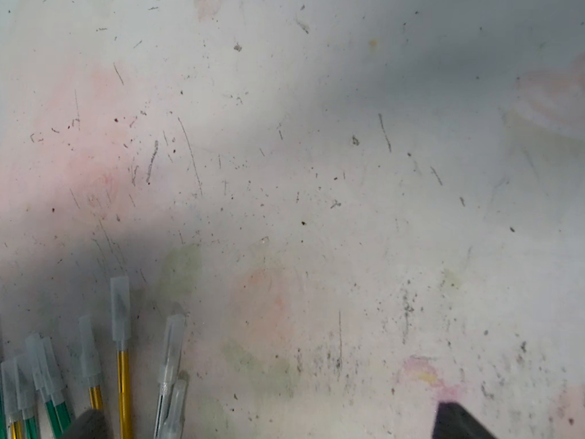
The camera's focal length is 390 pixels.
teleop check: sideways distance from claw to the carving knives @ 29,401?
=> Should be 19.8cm to the left.
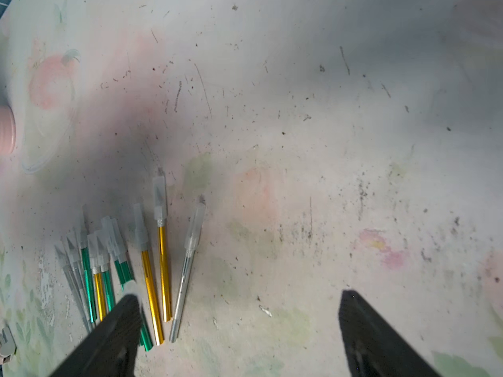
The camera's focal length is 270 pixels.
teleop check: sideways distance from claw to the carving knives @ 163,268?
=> Should be 7.3cm to the left.
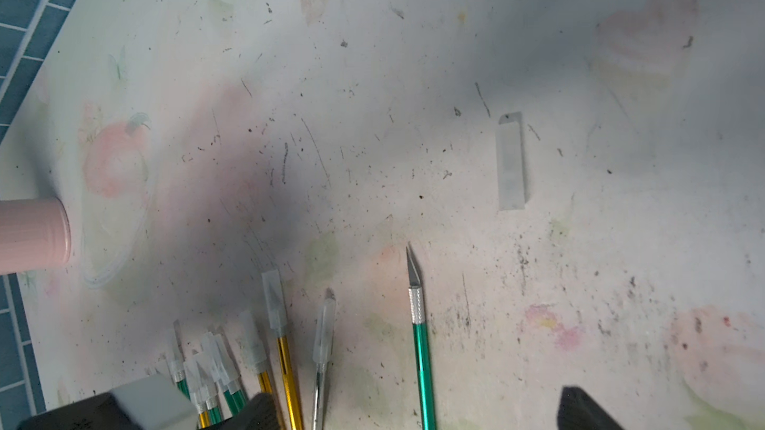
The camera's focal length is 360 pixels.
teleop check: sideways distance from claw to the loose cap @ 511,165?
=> Should be 5.1cm to the right.
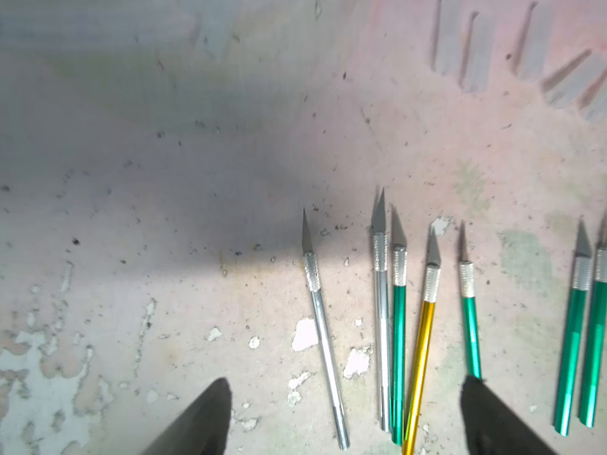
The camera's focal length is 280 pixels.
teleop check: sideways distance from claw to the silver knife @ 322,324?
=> Should be 1.4cm to the left.
